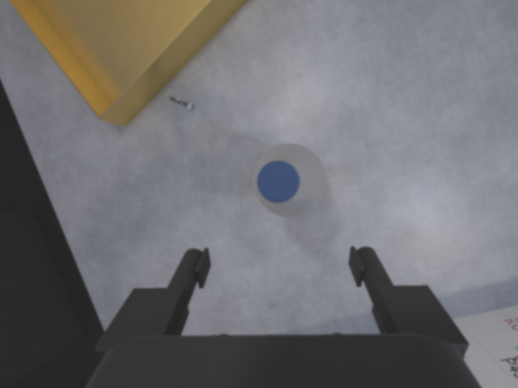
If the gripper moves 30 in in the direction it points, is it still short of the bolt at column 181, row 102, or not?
no
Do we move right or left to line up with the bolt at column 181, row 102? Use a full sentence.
The side of the gripper that the bolt at column 181, row 102 is on is the left.
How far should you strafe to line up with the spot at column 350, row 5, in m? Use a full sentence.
The side offset from the fingertips to the spot at column 350, row 5 works out to 0.091 m to the right.
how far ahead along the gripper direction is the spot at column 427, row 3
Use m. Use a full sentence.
Only counting the approach direction, the spot at column 427, row 3 is forward of the fingertip plane by 0.283 m.
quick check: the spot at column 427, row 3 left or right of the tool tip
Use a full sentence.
With the gripper as reference, the spot at column 427, row 3 sits to the right.
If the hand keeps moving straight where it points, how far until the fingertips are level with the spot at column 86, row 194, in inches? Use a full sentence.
In the pointing direction, the distance still to close between the jaws and the spot at column 86, row 194 is 11.4 in.
